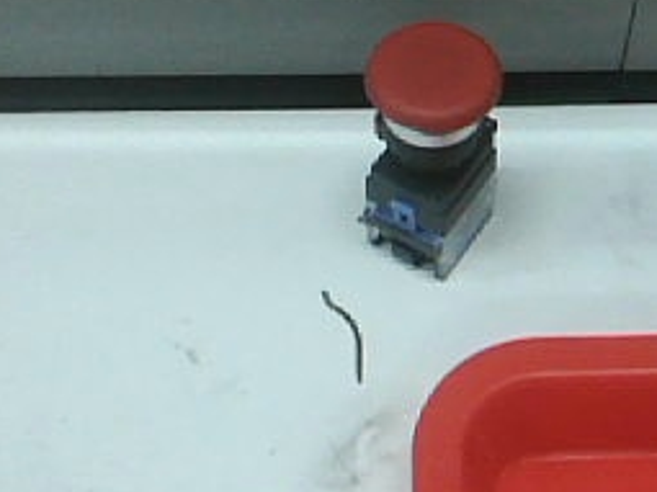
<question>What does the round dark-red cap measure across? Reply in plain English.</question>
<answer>Side to side, the width of the round dark-red cap is about 3.7 centimetres.</answer>
